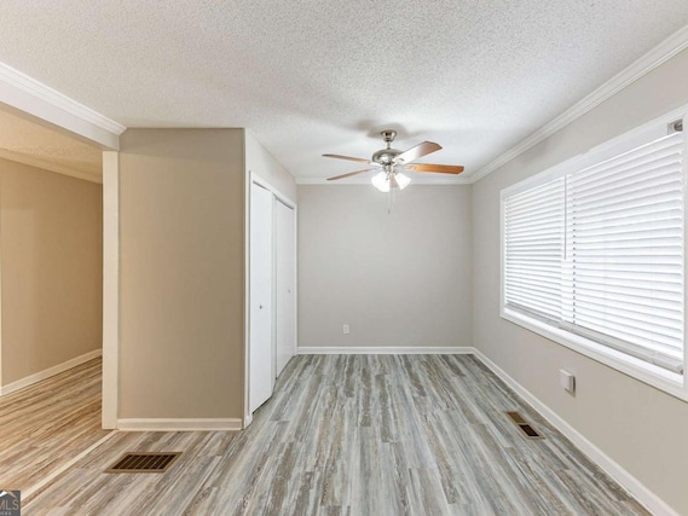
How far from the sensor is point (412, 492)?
2101 millimetres

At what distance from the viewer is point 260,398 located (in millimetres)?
3259

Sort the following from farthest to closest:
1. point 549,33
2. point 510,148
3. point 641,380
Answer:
point 510,148 > point 641,380 > point 549,33

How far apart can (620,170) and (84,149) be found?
179 inches

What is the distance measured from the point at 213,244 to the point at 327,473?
75.2 inches

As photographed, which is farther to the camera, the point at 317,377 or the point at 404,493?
the point at 317,377

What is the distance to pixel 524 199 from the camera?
3.62 m

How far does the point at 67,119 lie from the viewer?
2.39 metres

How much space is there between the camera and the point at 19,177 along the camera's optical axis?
3.67m

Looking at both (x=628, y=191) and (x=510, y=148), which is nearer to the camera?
(x=628, y=191)

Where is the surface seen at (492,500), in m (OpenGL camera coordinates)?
(0.86, -1.40, -2.04)

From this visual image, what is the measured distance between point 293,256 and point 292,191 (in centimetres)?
89

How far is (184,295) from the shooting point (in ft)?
9.36

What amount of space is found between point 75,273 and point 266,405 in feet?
10.5

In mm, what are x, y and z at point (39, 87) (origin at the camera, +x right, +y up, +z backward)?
(-1949, 1089, -2140)

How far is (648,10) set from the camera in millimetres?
1605

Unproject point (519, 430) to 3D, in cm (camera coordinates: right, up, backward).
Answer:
(141, -140, -286)

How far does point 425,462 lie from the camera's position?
2.41 m

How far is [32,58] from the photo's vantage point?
6.08ft

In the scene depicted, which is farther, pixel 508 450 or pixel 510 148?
pixel 510 148

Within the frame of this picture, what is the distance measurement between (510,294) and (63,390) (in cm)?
497

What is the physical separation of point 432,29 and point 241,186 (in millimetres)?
1833

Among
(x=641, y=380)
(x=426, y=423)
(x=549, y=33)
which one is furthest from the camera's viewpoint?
(x=426, y=423)
